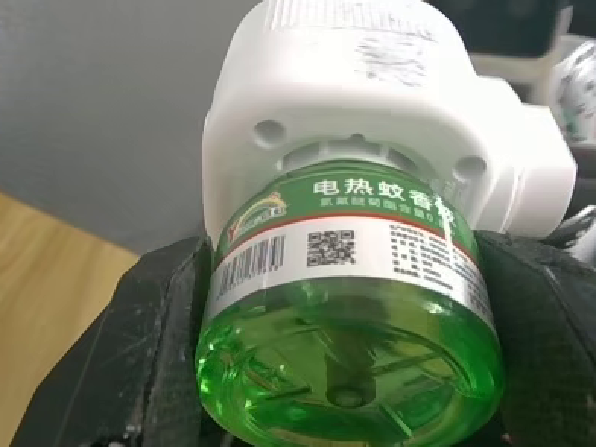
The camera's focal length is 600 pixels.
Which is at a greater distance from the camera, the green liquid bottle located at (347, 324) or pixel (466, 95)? pixel (466, 95)
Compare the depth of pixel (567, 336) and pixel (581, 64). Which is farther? pixel (581, 64)
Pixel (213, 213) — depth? 11.1cm
